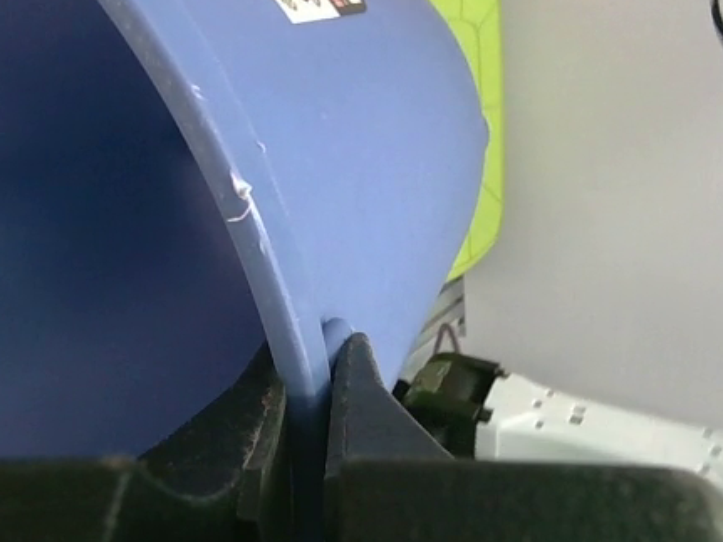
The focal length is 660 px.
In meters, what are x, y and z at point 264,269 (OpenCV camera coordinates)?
(-0.015, 0.000, 0.101)

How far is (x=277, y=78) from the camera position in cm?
11.9

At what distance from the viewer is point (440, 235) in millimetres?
189

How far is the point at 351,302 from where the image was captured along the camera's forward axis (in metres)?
0.13

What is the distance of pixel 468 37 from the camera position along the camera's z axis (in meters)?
0.60

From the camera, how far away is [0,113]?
20.6 cm

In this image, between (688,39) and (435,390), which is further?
(688,39)

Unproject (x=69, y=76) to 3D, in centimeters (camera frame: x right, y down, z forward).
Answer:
(-9.3, -6.2, 20.6)

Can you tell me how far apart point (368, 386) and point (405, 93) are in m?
0.09

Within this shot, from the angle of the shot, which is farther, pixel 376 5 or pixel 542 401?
pixel 542 401

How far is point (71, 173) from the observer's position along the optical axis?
0.23 m

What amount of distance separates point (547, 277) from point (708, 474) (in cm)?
37.6

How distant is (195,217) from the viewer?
22.8 cm

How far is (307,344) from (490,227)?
0.62 meters

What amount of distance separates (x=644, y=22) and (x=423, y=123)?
0.60 m

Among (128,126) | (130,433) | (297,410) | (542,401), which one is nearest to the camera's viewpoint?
(297,410)

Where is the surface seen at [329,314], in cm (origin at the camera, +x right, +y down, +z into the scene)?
(-0.6, 0.8, 12.2)

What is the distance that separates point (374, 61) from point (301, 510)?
133mm

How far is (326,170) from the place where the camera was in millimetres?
127

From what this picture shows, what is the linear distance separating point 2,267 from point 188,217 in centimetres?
6.3

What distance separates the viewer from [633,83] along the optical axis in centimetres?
69.2

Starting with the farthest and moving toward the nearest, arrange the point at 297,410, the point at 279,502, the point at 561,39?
the point at 561,39, the point at 297,410, the point at 279,502
